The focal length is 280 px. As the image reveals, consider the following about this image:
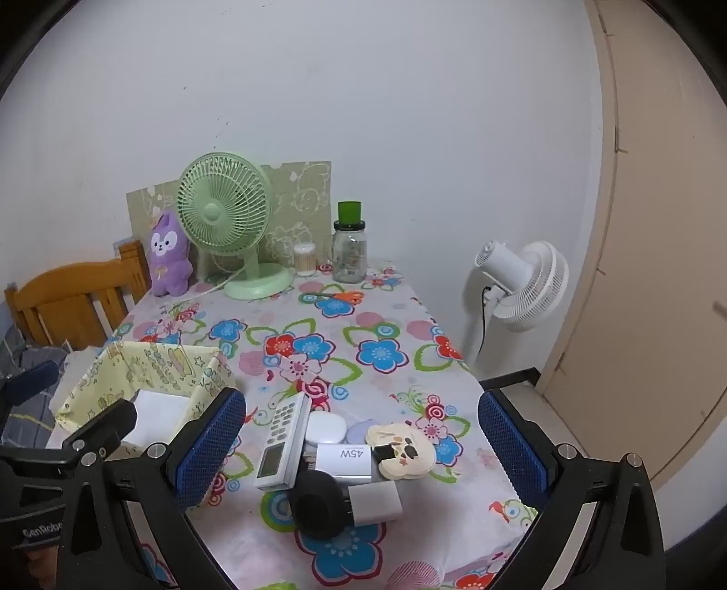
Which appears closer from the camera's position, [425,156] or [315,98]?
[315,98]

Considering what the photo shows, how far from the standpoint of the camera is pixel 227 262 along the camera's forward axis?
2.334ft

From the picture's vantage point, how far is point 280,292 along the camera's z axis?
619mm

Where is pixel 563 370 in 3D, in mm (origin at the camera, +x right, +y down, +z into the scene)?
(983, 288, 1076)

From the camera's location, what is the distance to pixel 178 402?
31.5 centimetres

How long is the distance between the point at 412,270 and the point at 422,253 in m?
0.060

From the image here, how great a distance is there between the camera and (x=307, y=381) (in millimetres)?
388

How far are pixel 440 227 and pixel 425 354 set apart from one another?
1.602 feet

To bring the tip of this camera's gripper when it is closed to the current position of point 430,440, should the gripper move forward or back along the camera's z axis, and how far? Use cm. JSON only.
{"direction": "forward", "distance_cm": 17.2}

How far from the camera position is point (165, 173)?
54.6cm

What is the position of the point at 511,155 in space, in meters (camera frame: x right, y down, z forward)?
(0.477, -0.491, 0.692)

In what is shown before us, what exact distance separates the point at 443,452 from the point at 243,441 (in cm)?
23.8

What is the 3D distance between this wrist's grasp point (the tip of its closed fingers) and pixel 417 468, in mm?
180

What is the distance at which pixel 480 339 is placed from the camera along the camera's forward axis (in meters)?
1.058

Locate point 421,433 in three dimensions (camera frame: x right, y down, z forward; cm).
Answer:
(7.0, 14.3, 29.9)

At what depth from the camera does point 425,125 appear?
0.621 meters

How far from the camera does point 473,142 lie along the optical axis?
2.164 ft

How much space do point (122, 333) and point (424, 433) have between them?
638mm

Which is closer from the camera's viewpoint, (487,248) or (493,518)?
(493,518)

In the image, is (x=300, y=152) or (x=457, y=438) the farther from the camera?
(x=300, y=152)

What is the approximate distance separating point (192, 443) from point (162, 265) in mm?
692

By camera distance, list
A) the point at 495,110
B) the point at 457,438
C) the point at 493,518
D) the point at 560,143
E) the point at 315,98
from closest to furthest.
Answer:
the point at 493,518, the point at 457,438, the point at 315,98, the point at 495,110, the point at 560,143

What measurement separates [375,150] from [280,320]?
491 millimetres

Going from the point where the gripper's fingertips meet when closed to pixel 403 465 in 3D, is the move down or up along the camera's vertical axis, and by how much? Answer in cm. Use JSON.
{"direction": "down", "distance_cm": 11.8}

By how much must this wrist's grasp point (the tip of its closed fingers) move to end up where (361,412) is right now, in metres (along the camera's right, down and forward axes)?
(-0.001, 0.093, 0.210)

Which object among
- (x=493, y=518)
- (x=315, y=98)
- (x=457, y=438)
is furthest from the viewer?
(x=315, y=98)

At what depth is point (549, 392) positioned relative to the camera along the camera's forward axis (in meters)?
1.169
